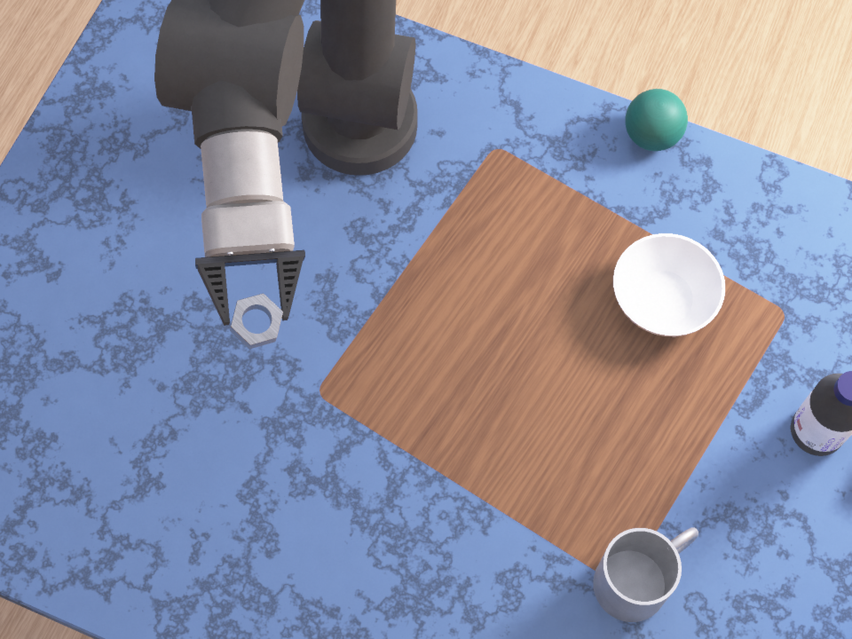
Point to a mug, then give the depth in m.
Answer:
(639, 572), 1.399 m

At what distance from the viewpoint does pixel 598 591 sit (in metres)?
1.372

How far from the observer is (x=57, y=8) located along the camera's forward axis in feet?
7.986

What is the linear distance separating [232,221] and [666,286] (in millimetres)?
531

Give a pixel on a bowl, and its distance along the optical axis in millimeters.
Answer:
(668, 285), 1517 millimeters

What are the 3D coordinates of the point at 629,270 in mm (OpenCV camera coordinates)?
(212, -51, 1510)

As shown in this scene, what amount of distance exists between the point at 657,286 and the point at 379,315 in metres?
0.291

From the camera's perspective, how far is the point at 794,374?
148.5cm

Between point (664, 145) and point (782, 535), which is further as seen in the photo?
point (664, 145)

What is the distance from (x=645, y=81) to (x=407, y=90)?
967 mm

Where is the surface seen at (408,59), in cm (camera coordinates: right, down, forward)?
(-1.8, -26.3, 146.9)

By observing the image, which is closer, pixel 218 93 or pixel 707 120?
pixel 218 93

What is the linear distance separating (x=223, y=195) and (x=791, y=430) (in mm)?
637

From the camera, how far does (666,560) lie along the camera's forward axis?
1.368m

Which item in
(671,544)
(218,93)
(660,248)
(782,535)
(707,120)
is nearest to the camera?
(218,93)

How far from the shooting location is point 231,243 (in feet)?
3.863

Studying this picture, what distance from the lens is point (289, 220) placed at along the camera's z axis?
1.196m

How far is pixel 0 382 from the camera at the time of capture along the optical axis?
1.471m

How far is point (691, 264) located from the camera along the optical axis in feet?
4.967
